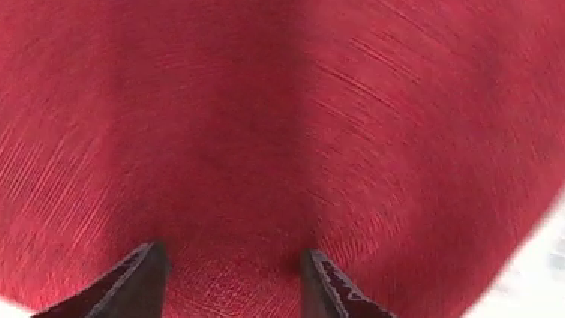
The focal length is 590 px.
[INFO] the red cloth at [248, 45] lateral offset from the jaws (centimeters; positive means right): 0.4
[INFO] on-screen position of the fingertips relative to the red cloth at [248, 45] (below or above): below
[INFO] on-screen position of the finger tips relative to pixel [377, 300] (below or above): above
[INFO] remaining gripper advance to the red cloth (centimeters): 2.9
